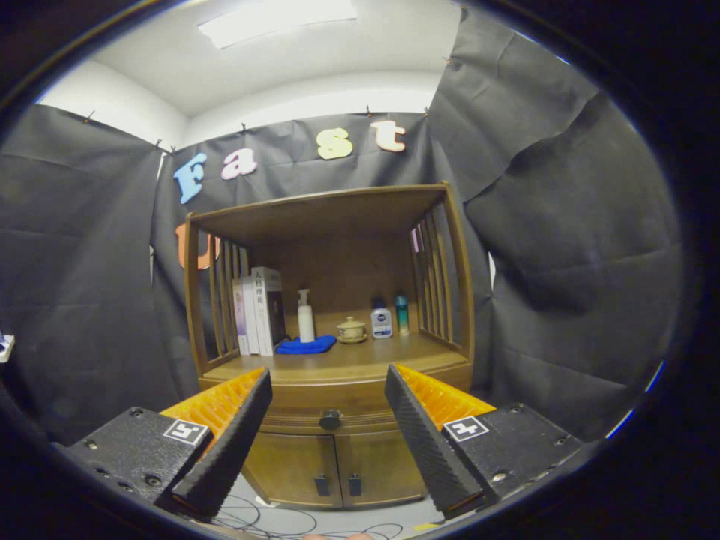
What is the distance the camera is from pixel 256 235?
618 millimetres

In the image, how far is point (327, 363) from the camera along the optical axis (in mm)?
505

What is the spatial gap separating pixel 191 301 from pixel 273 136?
4.398 feet

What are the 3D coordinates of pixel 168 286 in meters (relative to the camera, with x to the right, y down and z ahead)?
(-1.014, 0.097, 0.988)

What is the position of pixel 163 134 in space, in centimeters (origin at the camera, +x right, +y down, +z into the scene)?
(-182.8, -155.8, 133.6)

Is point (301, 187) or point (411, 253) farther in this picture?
point (301, 187)

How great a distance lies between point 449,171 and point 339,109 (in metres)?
0.98

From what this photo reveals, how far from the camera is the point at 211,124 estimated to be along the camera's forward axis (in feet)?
5.24

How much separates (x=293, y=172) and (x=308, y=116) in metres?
0.63

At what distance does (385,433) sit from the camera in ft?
1.17

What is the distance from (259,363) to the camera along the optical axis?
0.50 meters

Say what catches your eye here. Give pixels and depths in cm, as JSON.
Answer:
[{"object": "drawer", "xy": [329, 419], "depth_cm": 34.8}]

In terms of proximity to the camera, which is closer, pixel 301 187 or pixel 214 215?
pixel 214 215

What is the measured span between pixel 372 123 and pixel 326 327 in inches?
54.52

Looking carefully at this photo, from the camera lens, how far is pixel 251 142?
120.5cm

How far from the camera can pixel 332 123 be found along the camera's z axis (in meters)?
1.25

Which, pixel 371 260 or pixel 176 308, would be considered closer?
pixel 371 260

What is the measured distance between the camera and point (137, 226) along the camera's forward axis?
0.90 metres
